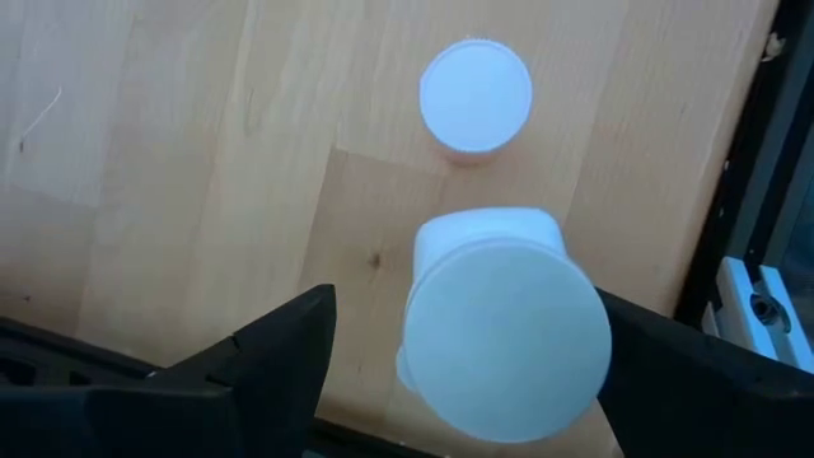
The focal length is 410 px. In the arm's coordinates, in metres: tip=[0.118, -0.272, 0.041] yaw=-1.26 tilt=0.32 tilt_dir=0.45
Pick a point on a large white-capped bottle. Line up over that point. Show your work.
Large white-capped bottle: pixel (501, 337)
Spot straight below the gripper: (448, 304)
Error right in the picture ≈ 0.008 m
Error up in the picture ≈ 0.001 m
Picture right, in the arm's axes = (cos(yaw), sin(yaw)) = (cos(-1.26), sin(-1.26)) = (0.306, -0.952)
Picture up, in the arm's axes = (-sin(yaw), cos(yaw)) = (0.952, 0.306)
Move = error right · picture right + error up · picture up = 0.008 · (0.306, -0.952) + 0.001 · (0.952, 0.306) = (0.003, -0.007) m
New position = tip + move = (0.118, -0.272) + (0.003, -0.007) = (0.121, -0.279) m
Distance to move = √(0.003² + (-0.007)²) = 0.008 m
Lined up already (within 0.02 m)? 0.008 < 0.02, so yes
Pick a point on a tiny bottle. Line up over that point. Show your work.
Tiny bottle: pixel (475, 94)
Spot straight below the gripper: (448, 304)
Error right in the picture ≈ 0.005 m
Error up in the picture ≈ 0.051 m
Picture right, in the arm's axes = (cos(yaw), sin(yaw)) = (cos(-1.26), sin(-1.26)) = (0.306, -0.952)
Picture up, in the arm's axes = (-sin(yaw), cos(yaw)) = (0.952, 0.306)
Move = error right · picture right + error up · picture up = 0.005 · (0.306, -0.952) + 0.051 · (0.952, 0.306) = (0.050, 0.011) m
New position = tip + move = (0.118, -0.272) + (0.050, 0.011) = (0.168, -0.261) m
Distance to move = √(0.050² + 0.011²) = 0.051 m
Lined up already (within 0.02 m)? 0.051 ≥ 0.02, so no
